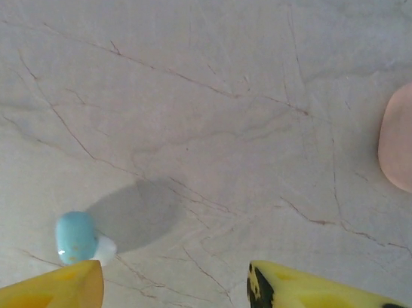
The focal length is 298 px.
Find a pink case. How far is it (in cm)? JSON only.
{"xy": [397, 137], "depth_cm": 13.6}
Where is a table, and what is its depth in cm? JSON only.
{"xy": [182, 73], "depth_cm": 14.2}
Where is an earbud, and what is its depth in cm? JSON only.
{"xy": [77, 238], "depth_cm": 11.9}
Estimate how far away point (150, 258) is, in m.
0.13
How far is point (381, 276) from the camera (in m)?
0.14
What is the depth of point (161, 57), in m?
0.14
